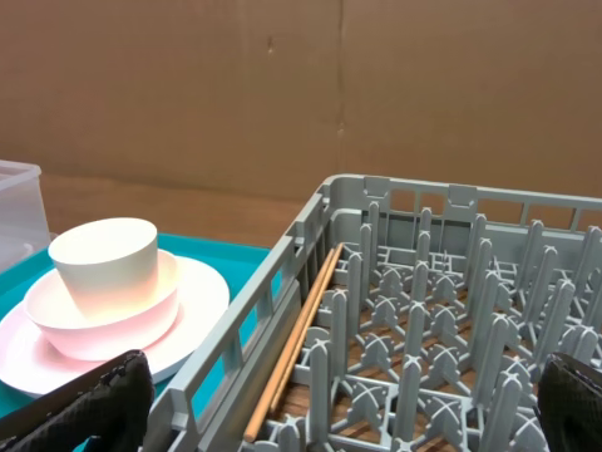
Q1. Along the approach vector, what's the offset from the TCP to the cup at (x=103, y=252), in inches?
A1. 8.1

Q2. Is the thin wooden stick at (x=315, y=294) inside 20 inches of the manipulator's finger tips? Answer yes or no.
A2. Yes.

Q3. Tell me whether the cup at (x=103, y=252) sits left of the fingers. Answer yes or no.
A3. Yes.

